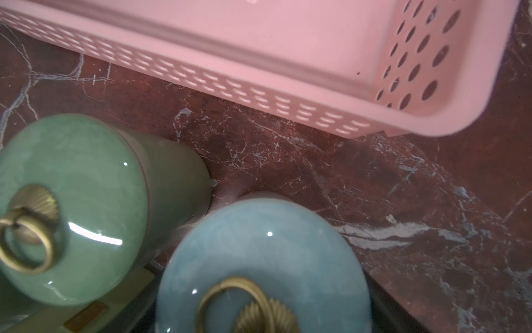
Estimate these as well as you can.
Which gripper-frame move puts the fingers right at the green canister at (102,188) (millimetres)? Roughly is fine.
65 mm left; 46 mm up; 1 mm forward
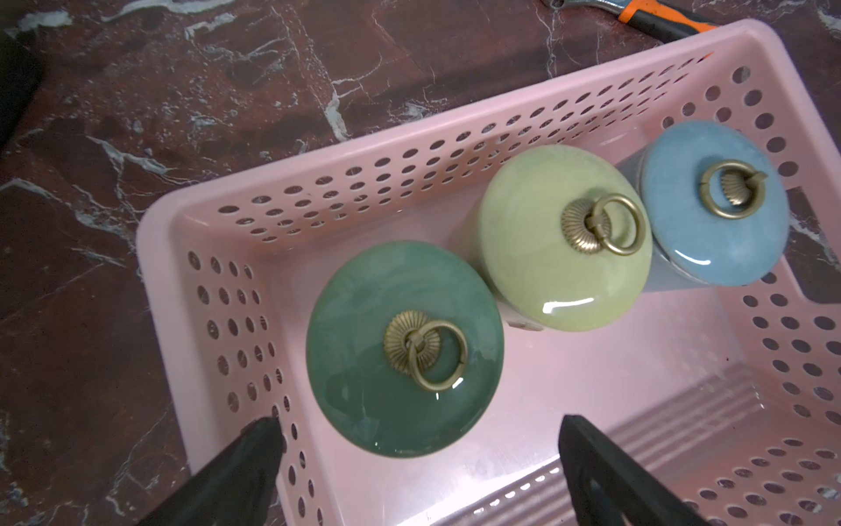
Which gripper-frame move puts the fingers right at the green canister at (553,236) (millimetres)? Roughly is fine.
55 mm right; 42 mm up; 50 mm forward
